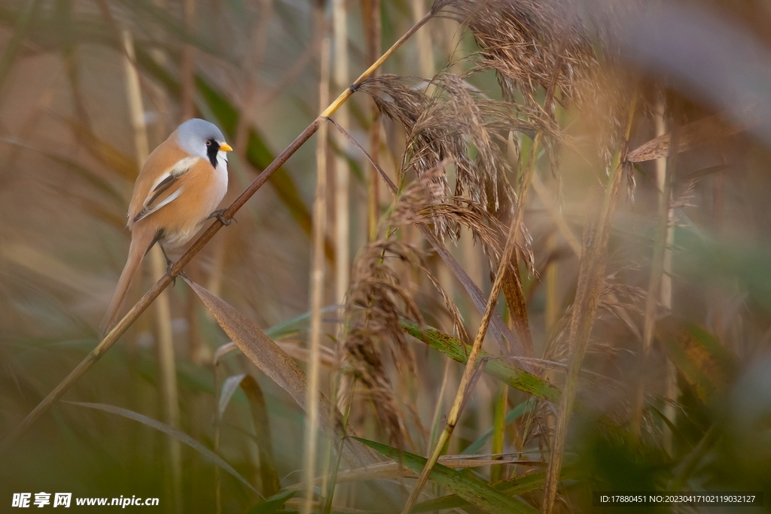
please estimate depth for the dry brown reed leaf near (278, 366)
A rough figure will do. 15in
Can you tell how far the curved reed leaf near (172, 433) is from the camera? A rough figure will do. 15in
